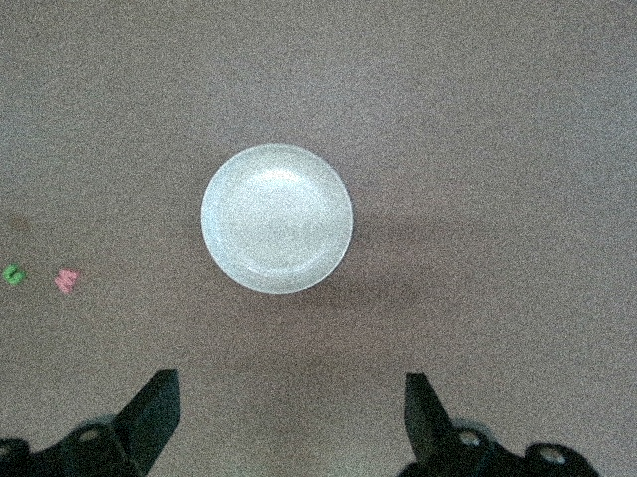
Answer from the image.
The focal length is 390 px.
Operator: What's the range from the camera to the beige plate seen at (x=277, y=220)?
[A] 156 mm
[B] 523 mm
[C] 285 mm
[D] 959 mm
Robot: [B]
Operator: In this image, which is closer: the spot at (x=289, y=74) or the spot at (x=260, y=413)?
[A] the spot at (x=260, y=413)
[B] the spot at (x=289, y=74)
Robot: [B]
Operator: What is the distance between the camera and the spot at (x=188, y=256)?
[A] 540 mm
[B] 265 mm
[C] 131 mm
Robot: [A]
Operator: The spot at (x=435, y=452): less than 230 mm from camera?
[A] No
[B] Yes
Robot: [B]
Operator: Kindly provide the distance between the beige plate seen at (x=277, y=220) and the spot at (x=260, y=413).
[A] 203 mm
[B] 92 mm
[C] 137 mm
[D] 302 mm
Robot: [D]
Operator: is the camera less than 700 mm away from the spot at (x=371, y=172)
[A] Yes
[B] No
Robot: [A]
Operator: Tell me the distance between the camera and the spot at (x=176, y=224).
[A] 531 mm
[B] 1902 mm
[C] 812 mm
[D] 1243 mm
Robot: [A]
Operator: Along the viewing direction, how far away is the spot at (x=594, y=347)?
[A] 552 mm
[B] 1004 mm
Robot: [A]
